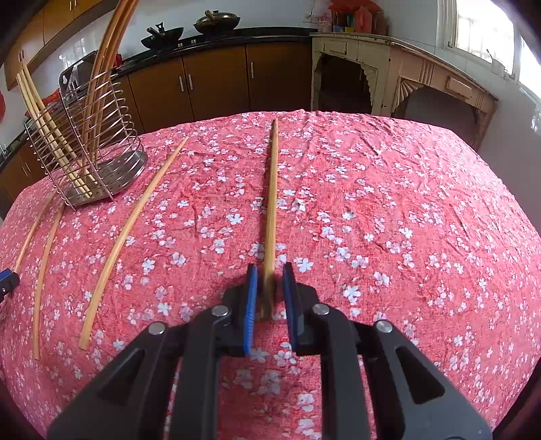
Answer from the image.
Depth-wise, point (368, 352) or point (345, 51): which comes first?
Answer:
Between point (368, 352) and point (345, 51), the one closer to the camera is point (368, 352).
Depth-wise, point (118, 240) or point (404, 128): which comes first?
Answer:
Between point (118, 240) and point (404, 128), the one closer to the camera is point (118, 240).
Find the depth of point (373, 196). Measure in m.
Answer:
From the viewpoint of this photo, point (373, 196) is 0.175 metres away.
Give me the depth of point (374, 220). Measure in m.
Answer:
From where the picture was taken, point (374, 220) is about 0.157 metres away.
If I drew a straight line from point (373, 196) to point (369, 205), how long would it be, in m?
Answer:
The Euclidean distance from point (373, 196) to point (369, 205) measures 0.015 metres.
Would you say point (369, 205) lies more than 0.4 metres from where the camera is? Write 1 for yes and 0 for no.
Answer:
0
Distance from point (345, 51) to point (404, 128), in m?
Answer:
Measured point to point, point (404, 128) and point (345, 51) are 0.588 metres apart.
